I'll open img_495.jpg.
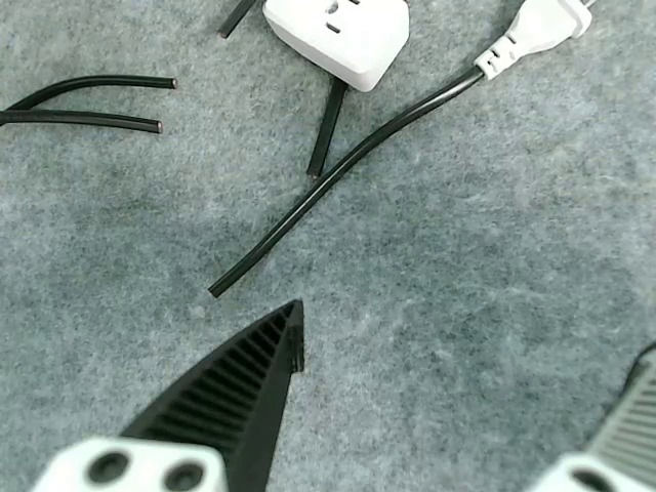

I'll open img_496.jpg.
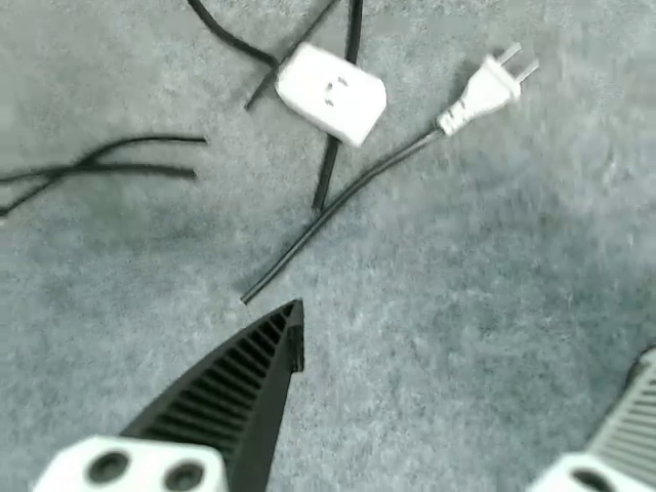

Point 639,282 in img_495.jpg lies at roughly 16.1 cm from the camera.
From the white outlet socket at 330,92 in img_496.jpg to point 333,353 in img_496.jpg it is 12.5 cm.
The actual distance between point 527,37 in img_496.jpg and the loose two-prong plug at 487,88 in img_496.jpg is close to 3.8 cm.
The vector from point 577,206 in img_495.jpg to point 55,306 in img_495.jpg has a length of 20.7 cm.
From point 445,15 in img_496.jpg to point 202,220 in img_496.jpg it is 16.4 cm.
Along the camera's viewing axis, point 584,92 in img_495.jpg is 17.0 cm out.
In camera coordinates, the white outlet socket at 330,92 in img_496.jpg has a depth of 21.8 cm.
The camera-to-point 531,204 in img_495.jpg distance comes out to 16.8 cm.
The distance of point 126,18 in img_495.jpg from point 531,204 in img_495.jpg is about 18.3 cm.
